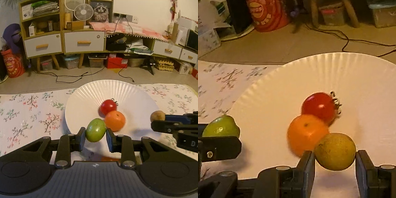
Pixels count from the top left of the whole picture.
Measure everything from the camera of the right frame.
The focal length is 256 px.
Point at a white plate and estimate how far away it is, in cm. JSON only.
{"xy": [380, 104], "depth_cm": 26.8}
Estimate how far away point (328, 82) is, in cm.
30.9
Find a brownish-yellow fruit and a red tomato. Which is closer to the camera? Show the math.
Brownish-yellow fruit: at (335, 151), depth: about 14.5 cm
Red tomato: at (319, 104), depth: about 26.4 cm
Compare the depths: 14.5 < 26.4
Answer: brownish-yellow fruit
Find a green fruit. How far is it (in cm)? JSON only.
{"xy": [220, 126], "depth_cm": 19.4}
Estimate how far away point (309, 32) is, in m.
1.254
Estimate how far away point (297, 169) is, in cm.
11.3
